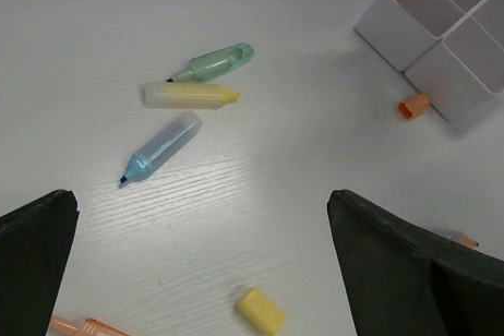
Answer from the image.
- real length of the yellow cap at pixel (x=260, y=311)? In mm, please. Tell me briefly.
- The object referred to as the yellow cap at pixel (x=260, y=311) is roughly 43 mm long.
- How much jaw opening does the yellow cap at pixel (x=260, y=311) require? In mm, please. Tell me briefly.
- Width-wise, the yellow cap at pixel (x=260, y=311) comes in at 27 mm.
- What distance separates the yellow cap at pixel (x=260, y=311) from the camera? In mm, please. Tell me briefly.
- The yellow cap at pixel (x=260, y=311) has a depth from the camera of 363 mm.
